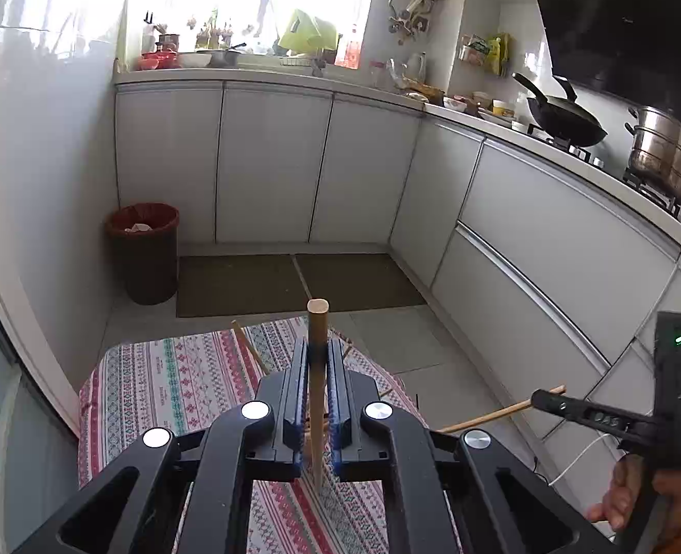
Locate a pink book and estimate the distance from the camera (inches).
I can't answer that: there isn't a pink book in the photo.
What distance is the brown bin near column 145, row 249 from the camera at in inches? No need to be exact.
Approximately 34 in
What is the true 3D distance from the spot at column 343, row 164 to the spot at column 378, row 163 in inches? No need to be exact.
Approximately 6 in
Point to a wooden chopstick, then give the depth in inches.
column 318, row 316, 4 in
